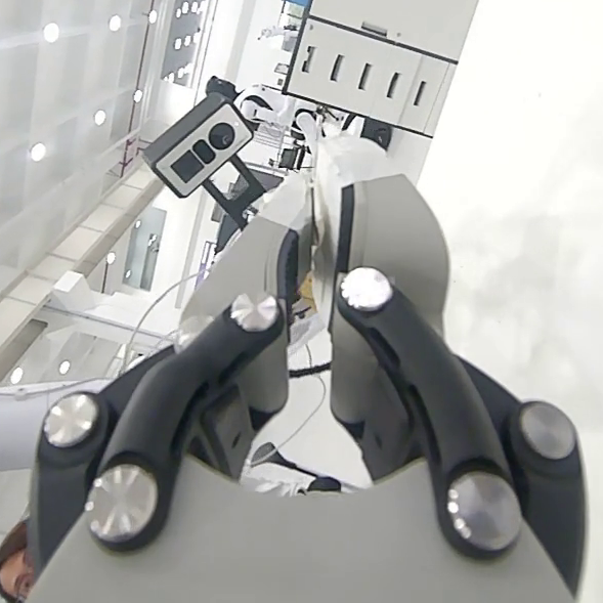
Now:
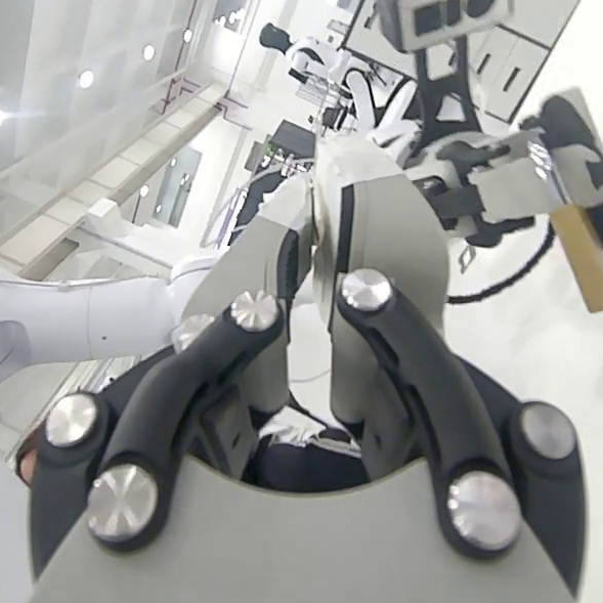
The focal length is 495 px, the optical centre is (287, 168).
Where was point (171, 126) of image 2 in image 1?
[131, 188]
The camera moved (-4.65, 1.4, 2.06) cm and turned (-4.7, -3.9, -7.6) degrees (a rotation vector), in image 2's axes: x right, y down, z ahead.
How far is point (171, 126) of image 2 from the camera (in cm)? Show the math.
Match in image 1: (131, 188)
Lens distortion: small
Corrected for the turn = (131, 188) rotated by (4.7, 3.9, 7.6) degrees = (168, 129)
Parallax in x = 168 − 171 = -3 px, too small to triangulate
Estimated depth ≈ 582.7 cm
